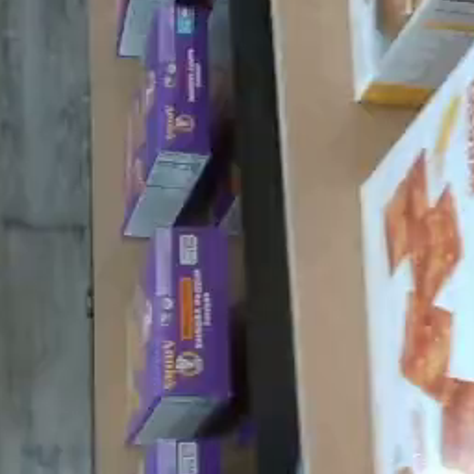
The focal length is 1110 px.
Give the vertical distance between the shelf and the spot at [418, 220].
2.4 inches.
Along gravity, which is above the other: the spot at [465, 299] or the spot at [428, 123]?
The spot at [465, 299].
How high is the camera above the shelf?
14.4 inches.
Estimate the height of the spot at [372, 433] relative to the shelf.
0.0 inches.
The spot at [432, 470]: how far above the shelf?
2.0 inches.
